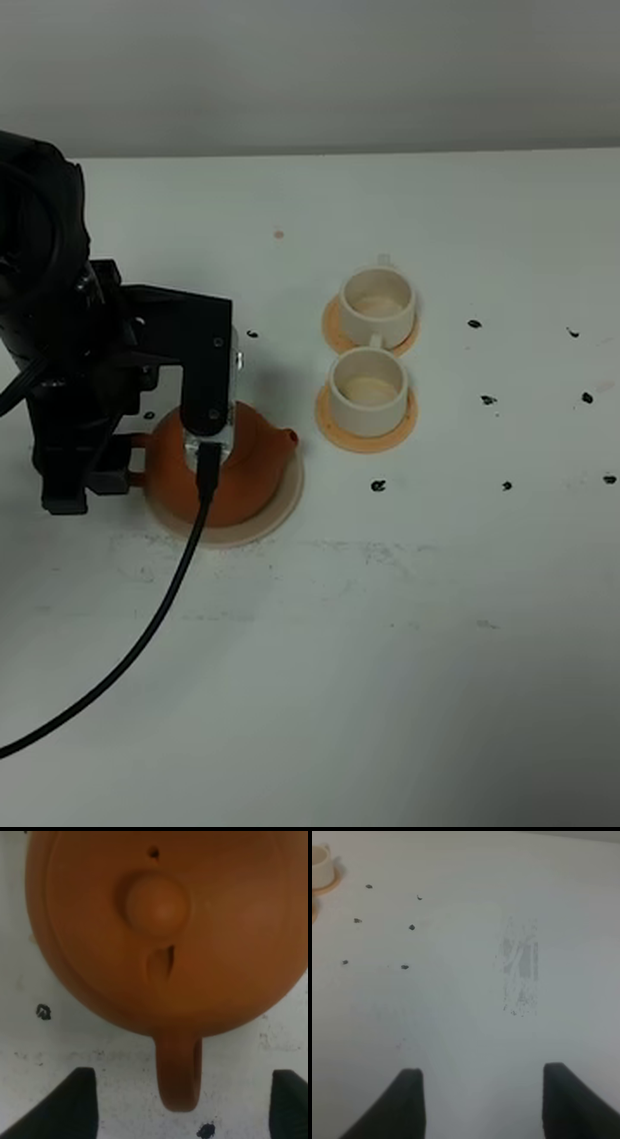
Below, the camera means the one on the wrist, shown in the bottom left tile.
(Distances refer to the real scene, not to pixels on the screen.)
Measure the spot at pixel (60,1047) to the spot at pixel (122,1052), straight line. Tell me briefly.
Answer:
Around 3.0 cm, point to point.
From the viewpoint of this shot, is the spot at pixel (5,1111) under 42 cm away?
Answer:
yes
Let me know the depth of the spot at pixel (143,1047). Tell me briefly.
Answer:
Somewhere near 18.0 cm.
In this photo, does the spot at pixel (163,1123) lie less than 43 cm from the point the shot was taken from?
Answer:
yes
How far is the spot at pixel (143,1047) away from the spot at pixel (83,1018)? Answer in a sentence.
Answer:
The distance is about 3.1 cm.
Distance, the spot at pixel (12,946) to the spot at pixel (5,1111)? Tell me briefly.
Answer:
roughly 8.9 cm
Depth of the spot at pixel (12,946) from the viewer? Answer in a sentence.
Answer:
That's 17.7 cm.
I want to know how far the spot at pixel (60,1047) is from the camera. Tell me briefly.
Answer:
Depth: 18.8 cm.
